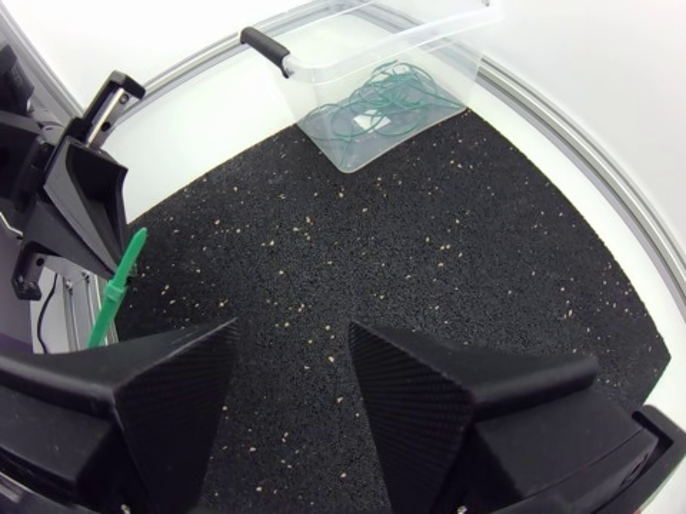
> What distance separates the surface at 388,253 from the camera in cm? Answer in JSON.
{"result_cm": 34.9}
> how far between the surface at 156,256 and the surface at 155,207
Measure in cm. Answer in JSON.
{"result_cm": 8.7}
> The surface at 155,207 — depth in cm? Answer in JSON.
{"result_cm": 42.0}
> What's the camera depth reading for the surface at 120,159 in cm? Answer in JSON.
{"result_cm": 50.4}
